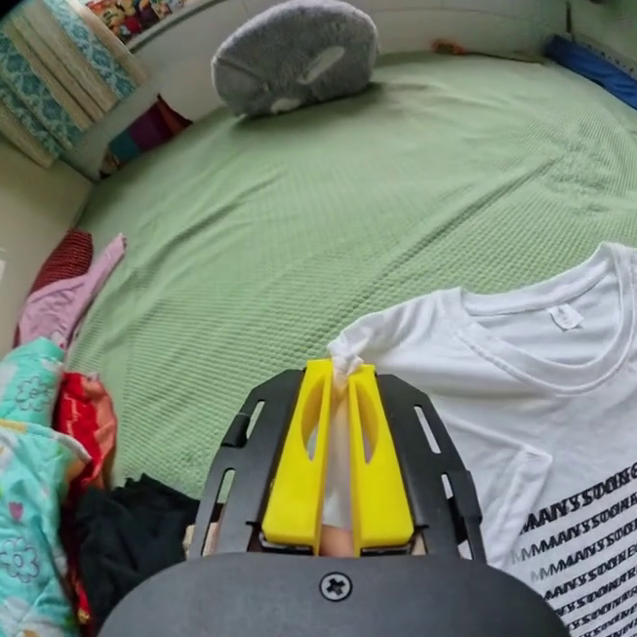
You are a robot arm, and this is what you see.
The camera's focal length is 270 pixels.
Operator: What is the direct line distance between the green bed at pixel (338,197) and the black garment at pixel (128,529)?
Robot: The distance is about 0.493m.
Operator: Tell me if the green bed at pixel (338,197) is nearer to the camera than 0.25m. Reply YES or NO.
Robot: NO
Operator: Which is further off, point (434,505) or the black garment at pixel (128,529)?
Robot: That would be the black garment at pixel (128,529).
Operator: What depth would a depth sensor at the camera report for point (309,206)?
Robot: It's roughly 0.404m from the lens.
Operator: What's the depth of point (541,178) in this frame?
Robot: Close to 0.324m.
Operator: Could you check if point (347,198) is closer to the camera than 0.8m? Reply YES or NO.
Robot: YES
